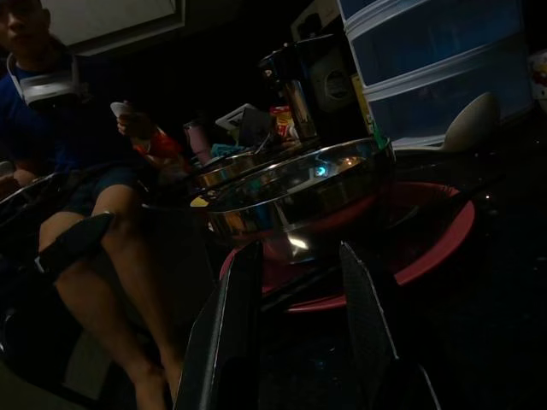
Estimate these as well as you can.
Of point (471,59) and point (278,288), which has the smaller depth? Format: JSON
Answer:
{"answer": "point (278,288)"}
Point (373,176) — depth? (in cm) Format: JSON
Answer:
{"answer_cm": 23.9}
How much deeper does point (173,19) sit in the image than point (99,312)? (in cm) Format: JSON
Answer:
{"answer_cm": 46.1}
